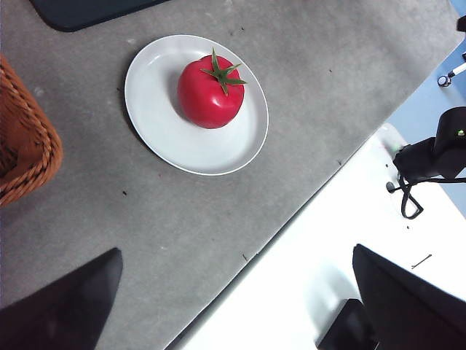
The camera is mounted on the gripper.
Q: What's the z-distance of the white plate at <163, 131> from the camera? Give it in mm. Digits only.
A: 393
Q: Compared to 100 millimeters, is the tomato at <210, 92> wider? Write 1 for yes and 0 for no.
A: 0
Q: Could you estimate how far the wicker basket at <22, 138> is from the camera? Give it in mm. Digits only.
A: 294
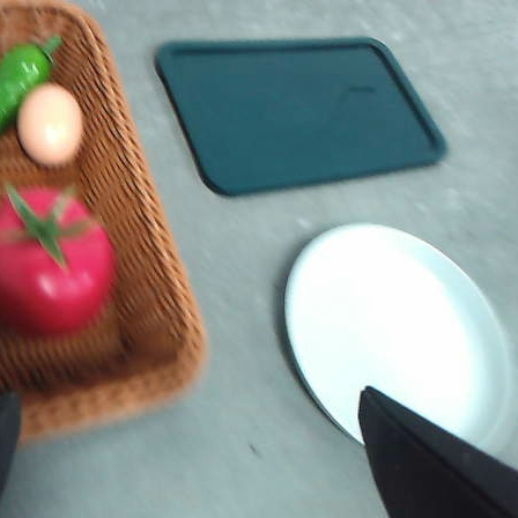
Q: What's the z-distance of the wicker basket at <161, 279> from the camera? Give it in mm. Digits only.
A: 316
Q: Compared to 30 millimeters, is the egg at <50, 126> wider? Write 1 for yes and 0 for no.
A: 1
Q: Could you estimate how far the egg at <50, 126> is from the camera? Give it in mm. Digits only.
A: 354
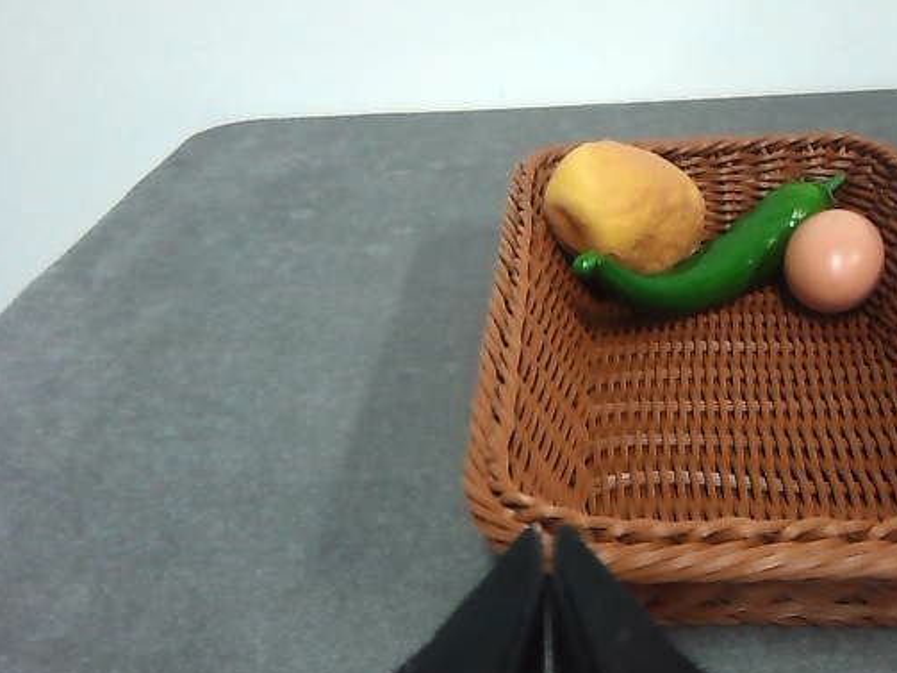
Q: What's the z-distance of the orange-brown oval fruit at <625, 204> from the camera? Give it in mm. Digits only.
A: 348
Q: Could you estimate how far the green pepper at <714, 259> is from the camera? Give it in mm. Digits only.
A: 379
